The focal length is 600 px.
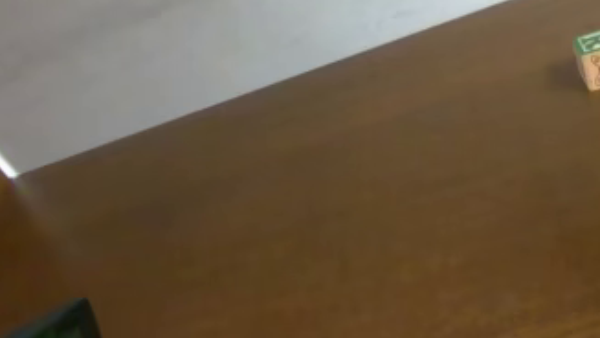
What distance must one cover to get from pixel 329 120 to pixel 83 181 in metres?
0.29

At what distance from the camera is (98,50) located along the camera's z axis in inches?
26.10

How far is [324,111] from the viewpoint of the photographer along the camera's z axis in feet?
1.82

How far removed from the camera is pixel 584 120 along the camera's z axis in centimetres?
37.4

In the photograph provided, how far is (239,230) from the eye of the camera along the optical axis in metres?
0.46

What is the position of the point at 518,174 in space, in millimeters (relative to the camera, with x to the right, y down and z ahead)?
(138, 5, 364)

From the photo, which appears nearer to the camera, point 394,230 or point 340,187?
point 394,230

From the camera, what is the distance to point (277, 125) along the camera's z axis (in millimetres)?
577

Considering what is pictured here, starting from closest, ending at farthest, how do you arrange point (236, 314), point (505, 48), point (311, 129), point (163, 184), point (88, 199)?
point (236, 314)
point (505, 48)
point (311, 129)
point (163, 184)
point (88, 199)

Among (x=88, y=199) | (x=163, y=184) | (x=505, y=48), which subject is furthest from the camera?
(x=88, y=199)

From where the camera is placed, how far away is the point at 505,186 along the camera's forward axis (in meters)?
0.36

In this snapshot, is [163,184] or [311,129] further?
[163,184]

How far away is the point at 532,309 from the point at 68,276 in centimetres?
38.2

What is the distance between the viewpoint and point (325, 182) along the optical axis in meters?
0.46

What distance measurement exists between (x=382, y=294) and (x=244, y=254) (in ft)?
0.41

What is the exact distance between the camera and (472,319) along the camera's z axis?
299 mm

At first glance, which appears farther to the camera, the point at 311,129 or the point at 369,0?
the point at 369,0

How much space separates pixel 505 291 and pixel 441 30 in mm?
348

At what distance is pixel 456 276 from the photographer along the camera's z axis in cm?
32.6

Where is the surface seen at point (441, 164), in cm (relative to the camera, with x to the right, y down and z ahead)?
(9.9, -0.3, 41.0)

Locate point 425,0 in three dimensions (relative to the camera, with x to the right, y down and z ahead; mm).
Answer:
(126, -170, 584)

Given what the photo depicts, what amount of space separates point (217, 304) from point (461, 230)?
0.544ft

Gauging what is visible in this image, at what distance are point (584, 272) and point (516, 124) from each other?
0.15 m
